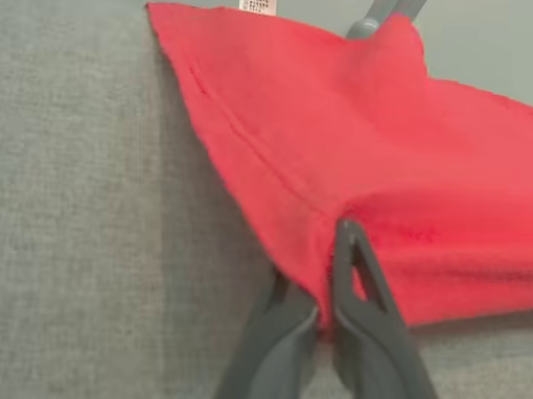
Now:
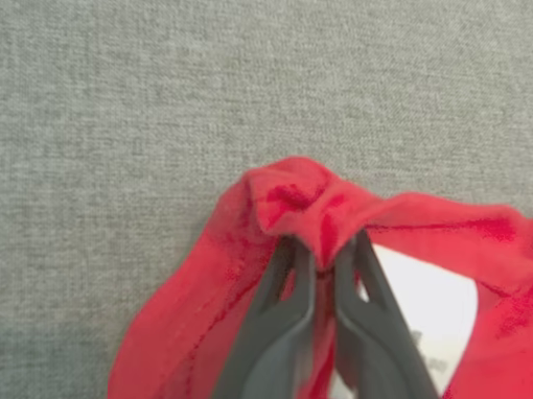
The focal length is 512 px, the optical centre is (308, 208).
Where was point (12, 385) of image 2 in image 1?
out of view
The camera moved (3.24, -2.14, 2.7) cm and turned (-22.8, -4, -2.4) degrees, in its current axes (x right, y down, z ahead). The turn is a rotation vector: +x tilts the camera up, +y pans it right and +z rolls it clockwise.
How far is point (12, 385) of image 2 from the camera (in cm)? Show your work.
In image 1: out of view, so can't triangulate
Depth ≈ 10.5 cm
